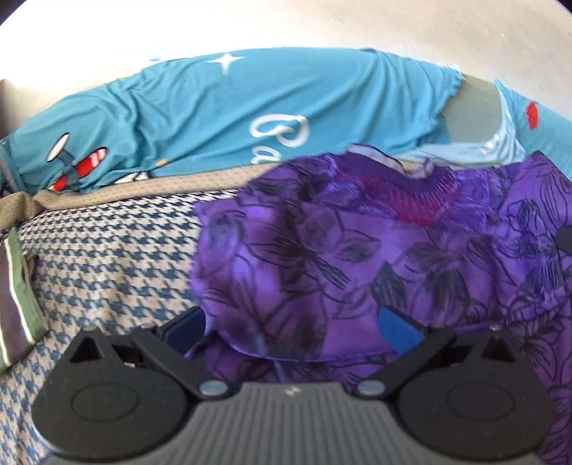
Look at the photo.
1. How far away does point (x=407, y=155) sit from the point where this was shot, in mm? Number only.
331
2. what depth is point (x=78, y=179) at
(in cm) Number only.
33.4
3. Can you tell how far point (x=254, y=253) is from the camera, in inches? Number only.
7.9
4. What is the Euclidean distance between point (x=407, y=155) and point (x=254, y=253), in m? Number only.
0.264
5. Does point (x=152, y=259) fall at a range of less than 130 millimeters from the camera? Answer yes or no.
no
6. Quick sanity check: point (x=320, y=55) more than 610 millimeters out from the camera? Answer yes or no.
no
